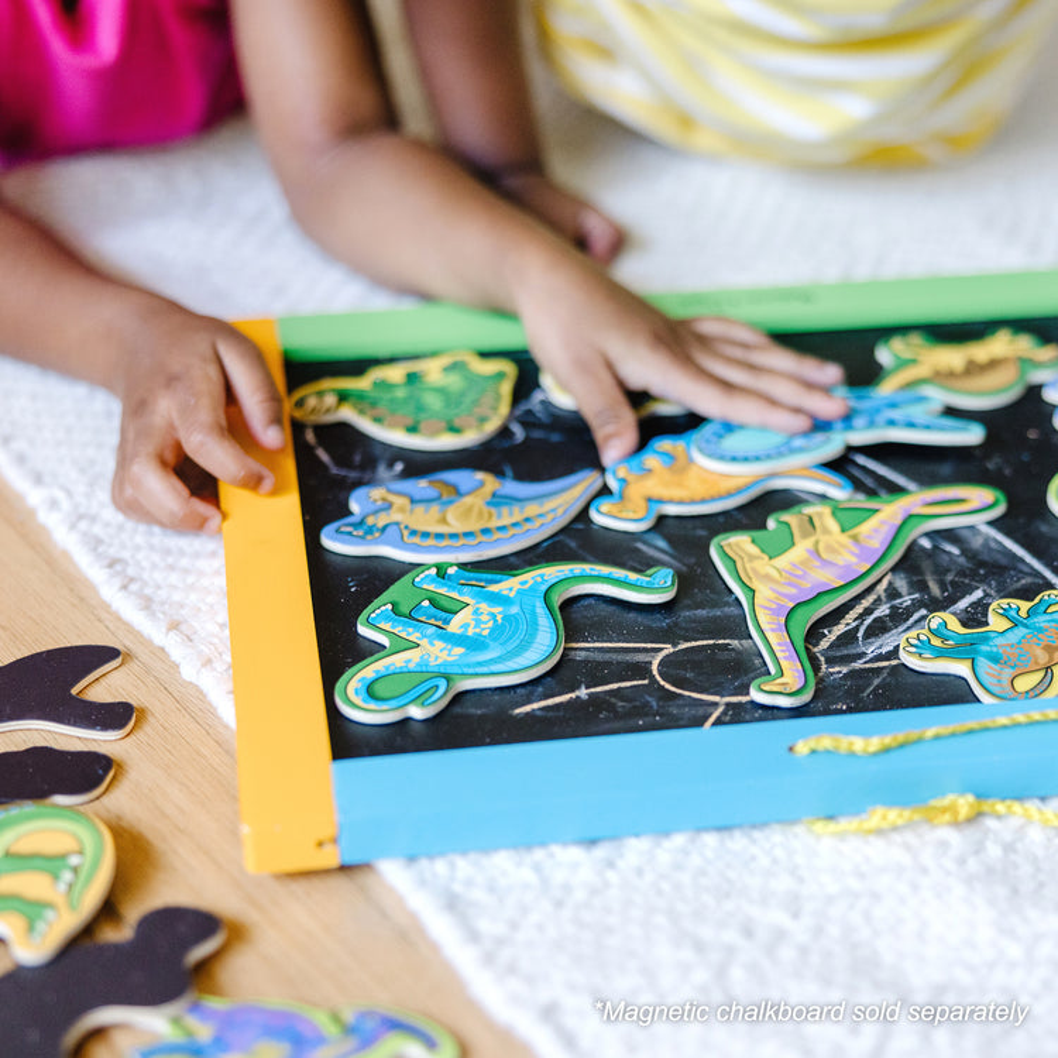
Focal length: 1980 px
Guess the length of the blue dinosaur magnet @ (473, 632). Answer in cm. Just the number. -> 9.8
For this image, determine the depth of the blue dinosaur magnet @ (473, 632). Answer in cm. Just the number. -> 54.3
